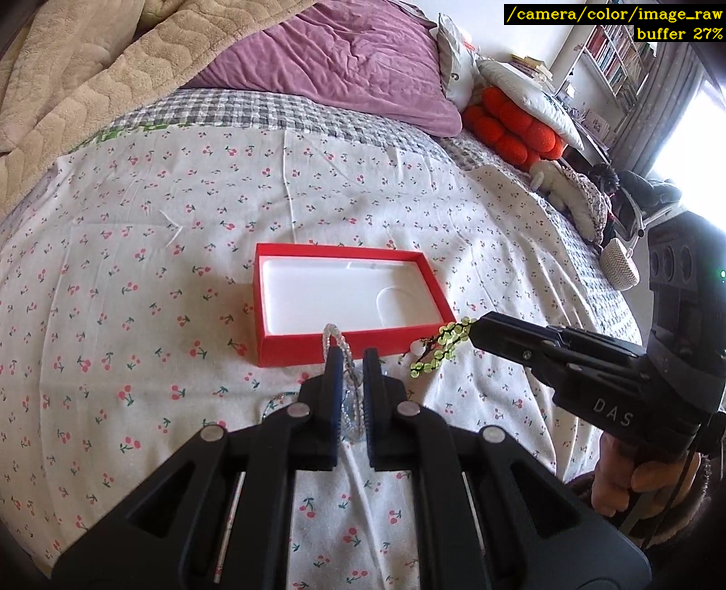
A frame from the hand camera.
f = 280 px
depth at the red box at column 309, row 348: 21.4 cm
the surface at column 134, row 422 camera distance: 15.0 cm
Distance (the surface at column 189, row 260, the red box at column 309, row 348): 15.3 cm
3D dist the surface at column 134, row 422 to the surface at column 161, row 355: 6.5 cm
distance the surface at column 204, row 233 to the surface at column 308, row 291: 14.2 cm
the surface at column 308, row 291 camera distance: 24.8 cm
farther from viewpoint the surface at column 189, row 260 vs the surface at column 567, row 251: The surface at column 567, row 251
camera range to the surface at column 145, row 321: 20.0 cm
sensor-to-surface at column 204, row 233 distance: 27.6 cm
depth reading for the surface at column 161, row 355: 19.1 cm
